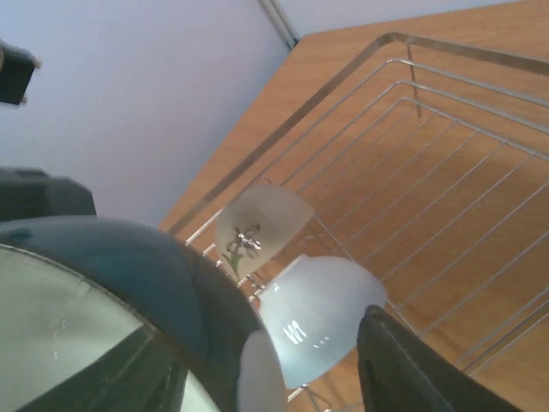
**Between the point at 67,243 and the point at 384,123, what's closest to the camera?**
The point at 67,243

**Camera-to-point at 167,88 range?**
26.4 in

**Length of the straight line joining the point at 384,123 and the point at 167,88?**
17.0 in

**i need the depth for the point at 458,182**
14.1 in

